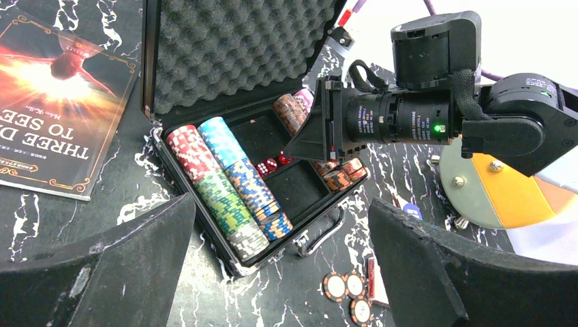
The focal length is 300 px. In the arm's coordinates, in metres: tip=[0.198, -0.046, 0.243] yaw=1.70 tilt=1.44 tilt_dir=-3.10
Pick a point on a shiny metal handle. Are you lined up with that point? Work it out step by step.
Shiny metal handle: at (306, 250)
Spot straight below the gripper: (175, 276)
Gap right in the picture ≈ 0.170 m
Gap up in the picture ≈ 0.049 m
Picture right, in the arm's axes = (cos(yaw), sin(yaw)) = (cos(1.70), sin(1.70)) = (-0.129, 0.992)
Picture up, in the arm's axes = (-sin(yaw), cos(yaw)) = (-0.992, -0.129)
Move = gap right × picture right + gap up × picture up = 0.170 × (-0.129, 0.992) + 0.049 × (-0.992, -0.129) = (-0.071, 0.162) m
New position = tip + move = (0.198, -0.046) + (-0.071, 0.162) = (0.127, 0.116) m
Distance to move = √((-0.071)² + 0.162²) = 0.177 m
Lined up (within 0.02 m)? 0.177 ≥ 0.02, so no
